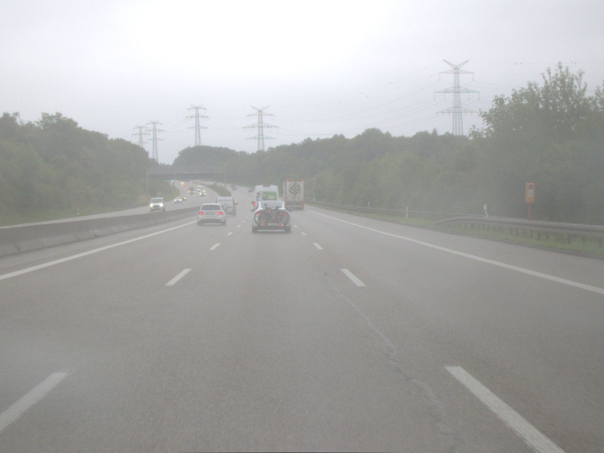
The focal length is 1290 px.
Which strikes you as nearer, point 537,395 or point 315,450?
point 315,450

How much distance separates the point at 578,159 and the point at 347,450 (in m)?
49.2

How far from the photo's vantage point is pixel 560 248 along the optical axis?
4098cm

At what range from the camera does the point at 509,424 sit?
8959 mm

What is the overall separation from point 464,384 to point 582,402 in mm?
1276

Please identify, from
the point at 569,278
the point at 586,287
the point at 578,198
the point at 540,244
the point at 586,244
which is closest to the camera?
the point at 586,287

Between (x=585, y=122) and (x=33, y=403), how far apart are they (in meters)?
58.5

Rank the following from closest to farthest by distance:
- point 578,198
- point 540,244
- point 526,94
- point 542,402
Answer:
point 542,402 < point 540,244 < point 578,198 < point 526,94

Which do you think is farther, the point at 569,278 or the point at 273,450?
the point at 569,278

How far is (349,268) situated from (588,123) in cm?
3837

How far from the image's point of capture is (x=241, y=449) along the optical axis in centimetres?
806

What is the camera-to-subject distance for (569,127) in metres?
65.6

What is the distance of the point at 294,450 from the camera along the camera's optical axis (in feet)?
26.5

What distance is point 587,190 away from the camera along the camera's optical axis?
195 feet

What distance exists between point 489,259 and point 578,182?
26.3 metres

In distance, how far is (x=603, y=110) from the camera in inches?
2557

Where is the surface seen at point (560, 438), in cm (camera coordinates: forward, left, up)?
(854, -170, -138)

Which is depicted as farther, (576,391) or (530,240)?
(530,240)

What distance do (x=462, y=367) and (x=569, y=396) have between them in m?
1.97

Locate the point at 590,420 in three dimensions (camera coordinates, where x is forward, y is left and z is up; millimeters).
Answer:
(9317, -2067, -1382)

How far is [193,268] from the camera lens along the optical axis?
29.6 m

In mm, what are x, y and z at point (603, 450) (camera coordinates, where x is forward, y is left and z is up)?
(8033, -1865, -1378)

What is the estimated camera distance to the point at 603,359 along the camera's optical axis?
12732 mm
